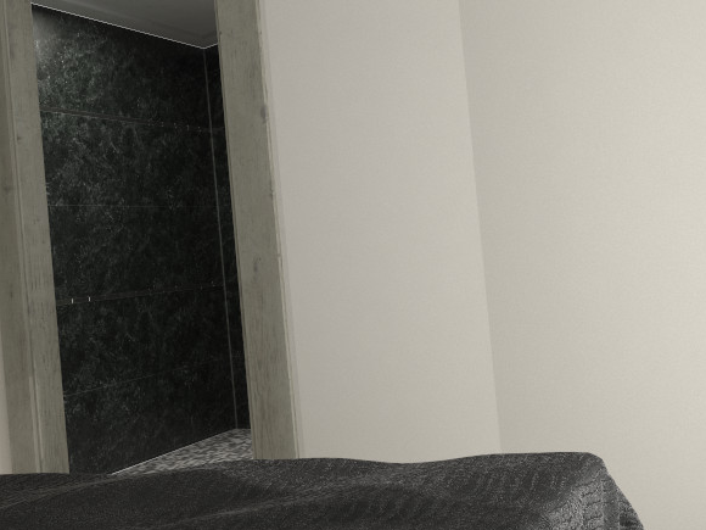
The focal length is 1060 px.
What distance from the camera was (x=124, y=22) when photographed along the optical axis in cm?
712

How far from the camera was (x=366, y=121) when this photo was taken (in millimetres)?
3806

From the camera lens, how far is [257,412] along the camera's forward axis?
4060 mm

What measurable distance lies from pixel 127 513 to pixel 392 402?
2.02 m

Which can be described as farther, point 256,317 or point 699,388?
point 256,317

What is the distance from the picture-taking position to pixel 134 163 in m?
7.25

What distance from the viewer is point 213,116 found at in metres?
8.05

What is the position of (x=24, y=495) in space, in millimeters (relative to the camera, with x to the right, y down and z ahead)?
(-593, 421, 2125)

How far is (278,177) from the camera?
3.96 metres

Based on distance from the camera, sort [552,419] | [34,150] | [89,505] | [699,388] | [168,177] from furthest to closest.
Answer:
[168,177], [34,150], [552,419], [699,388], [89,505]

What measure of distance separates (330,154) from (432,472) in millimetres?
2187

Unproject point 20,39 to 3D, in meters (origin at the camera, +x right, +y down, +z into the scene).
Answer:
(-1.39, -0.96, 4.77)

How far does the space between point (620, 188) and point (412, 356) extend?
3.15 ft

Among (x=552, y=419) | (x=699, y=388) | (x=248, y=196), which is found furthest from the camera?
(x=248, y=196)

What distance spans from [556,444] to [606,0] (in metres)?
1.47

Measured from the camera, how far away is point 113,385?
272 inches

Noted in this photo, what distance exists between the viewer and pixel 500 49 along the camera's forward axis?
11.7 feet

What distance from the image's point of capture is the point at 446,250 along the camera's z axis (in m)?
3.70

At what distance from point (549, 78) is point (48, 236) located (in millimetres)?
2429

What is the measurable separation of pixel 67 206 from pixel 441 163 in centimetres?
354

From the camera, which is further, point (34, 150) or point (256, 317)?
point (34, 150)

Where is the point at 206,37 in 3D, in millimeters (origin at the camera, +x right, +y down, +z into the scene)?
(-1019, -1615, 7741)

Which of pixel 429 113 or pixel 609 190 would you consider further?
pixel 429 113
